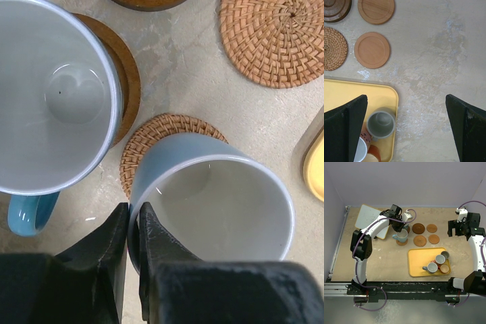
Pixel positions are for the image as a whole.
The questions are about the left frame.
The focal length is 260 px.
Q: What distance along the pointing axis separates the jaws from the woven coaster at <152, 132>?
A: about 8.6 cm
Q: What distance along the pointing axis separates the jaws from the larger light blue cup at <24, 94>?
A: about 6.7 cm
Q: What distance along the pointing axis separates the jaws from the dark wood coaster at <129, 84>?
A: about 10.1 cm
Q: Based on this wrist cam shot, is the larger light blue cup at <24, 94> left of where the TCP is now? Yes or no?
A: yes
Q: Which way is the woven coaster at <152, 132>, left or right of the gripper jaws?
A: right
